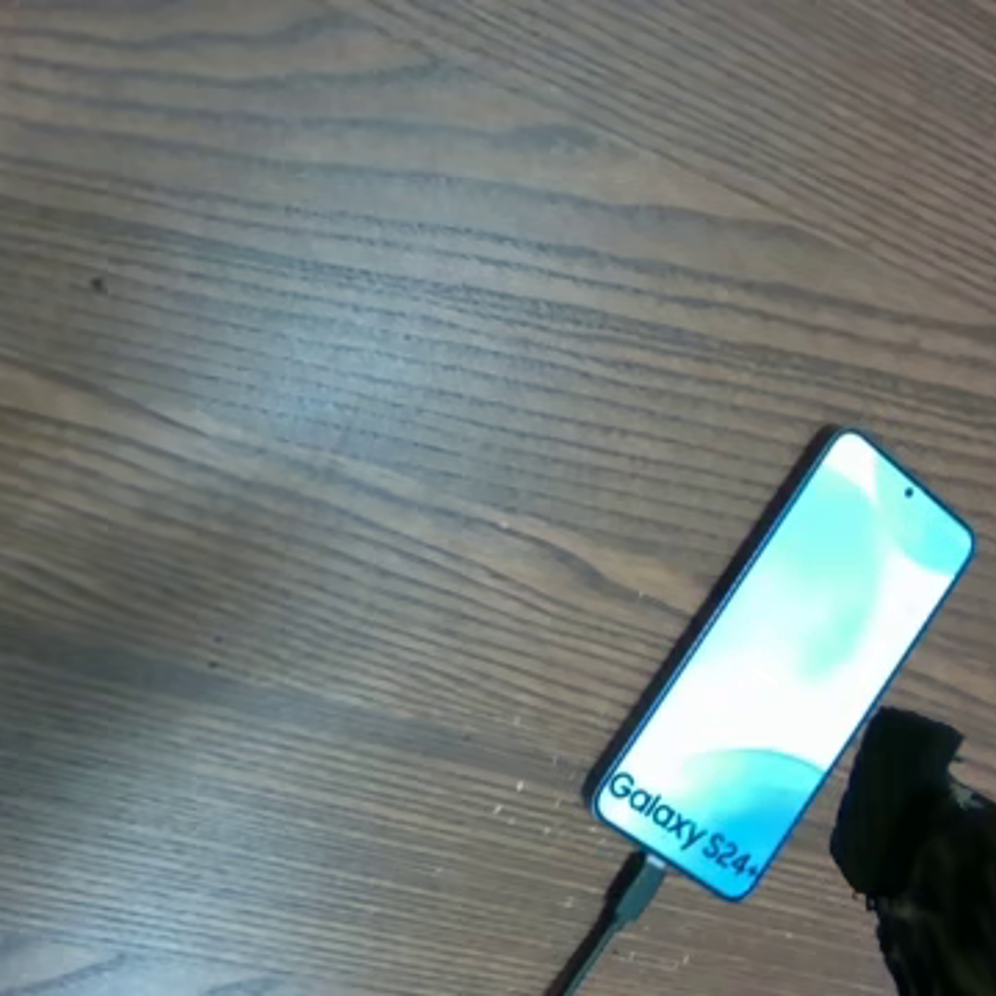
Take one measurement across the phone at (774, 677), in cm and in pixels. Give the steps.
True size ≈ 15.5 cm
Endpoints: (658, 854), (909, 473)
Size in pixels = √((909 − 658)² + (854 − 473)²) = 456 px
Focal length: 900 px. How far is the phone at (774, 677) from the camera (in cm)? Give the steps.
Depth = focal length × true size ÷ size in pixels = 900 × 15.5 ÷ 456 = 30.6 cm
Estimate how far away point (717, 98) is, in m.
0.282
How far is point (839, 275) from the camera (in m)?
0.300
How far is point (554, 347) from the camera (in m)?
0.279
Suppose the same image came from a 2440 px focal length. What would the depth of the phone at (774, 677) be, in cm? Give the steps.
Depth = focal length × true size ÷ size in pixels = 2440 × 15.5 ÷ 456 = 82.9 cm
